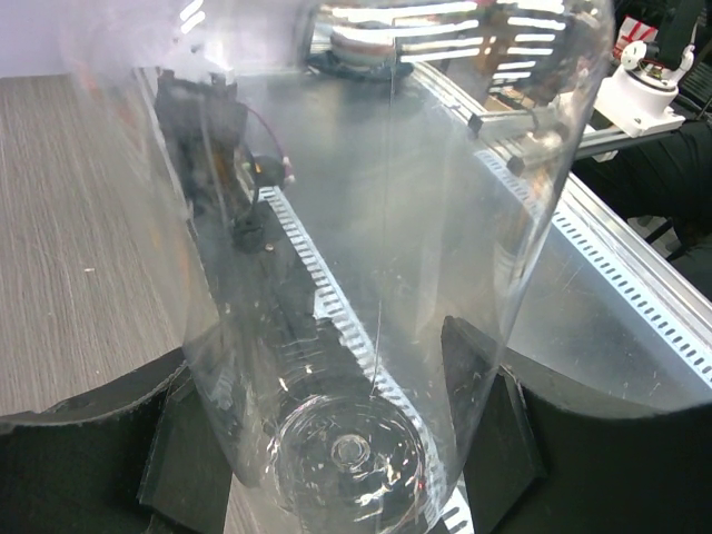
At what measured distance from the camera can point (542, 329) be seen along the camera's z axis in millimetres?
491

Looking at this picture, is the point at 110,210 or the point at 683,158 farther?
the point at 683,158

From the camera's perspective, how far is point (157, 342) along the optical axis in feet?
1.283

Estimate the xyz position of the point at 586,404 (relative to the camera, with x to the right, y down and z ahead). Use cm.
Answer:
(3.9, 2.3, 7.3)

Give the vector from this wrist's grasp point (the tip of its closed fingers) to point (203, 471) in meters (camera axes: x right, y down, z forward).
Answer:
(-0.031, 0.027, -0.052)

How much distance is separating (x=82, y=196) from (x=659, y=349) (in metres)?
0.681

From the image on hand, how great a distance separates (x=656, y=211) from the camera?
40.18 inches

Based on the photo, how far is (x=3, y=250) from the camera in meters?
0.416

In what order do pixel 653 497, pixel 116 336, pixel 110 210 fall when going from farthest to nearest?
pixel 110 210 > pixel 116 336 > pixel 653 497

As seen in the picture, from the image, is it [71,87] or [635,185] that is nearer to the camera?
[71,87]

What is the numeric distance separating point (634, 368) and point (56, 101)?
784 millimetres

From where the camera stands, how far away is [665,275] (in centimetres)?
59.8

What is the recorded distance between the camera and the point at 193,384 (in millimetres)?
92

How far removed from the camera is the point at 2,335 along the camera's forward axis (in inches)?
14.41

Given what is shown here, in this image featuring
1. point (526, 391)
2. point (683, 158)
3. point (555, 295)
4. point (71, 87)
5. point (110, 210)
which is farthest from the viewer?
point (683, 158)

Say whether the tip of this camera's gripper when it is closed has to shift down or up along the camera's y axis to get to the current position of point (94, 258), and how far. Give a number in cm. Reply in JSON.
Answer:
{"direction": "up", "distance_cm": 2.9}

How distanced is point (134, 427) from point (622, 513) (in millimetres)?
70

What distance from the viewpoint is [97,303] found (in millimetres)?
402

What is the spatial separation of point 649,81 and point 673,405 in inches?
22.63

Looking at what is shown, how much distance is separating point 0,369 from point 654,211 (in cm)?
122.0

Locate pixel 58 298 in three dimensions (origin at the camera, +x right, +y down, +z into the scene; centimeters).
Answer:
(-27.4, 2.7, 39.7)

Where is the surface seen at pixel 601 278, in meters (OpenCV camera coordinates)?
(0.317, 0.012, 0.563)

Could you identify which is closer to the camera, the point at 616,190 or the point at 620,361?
the point at 620,361

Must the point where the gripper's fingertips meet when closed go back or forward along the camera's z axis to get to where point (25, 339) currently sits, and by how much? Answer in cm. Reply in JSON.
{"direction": "forward", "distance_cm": 21.8}

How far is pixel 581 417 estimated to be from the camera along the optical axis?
0.061m

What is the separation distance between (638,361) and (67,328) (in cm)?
58.7

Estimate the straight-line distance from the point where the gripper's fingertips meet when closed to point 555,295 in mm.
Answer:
449
